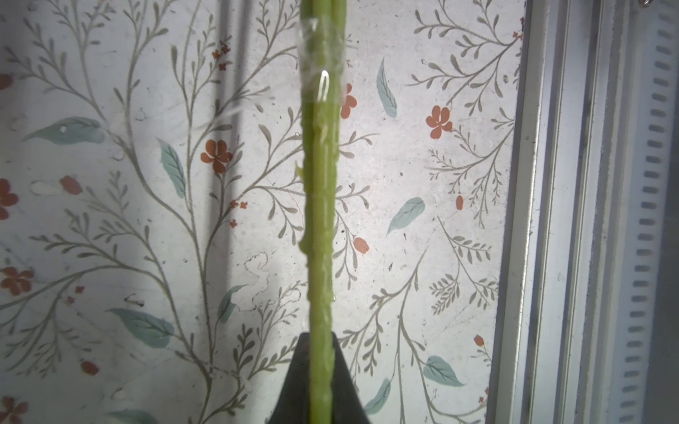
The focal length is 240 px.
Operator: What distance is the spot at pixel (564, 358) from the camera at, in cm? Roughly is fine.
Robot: 17 cm
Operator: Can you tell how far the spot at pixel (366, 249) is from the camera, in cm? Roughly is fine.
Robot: 14 cm
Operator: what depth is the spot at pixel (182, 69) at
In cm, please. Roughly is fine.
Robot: 12 cm
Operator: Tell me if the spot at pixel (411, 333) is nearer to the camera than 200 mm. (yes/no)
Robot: yes
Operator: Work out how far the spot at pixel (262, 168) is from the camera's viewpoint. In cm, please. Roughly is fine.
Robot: 13 cm
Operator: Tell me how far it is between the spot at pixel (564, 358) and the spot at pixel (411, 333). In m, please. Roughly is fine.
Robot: 0.13 m
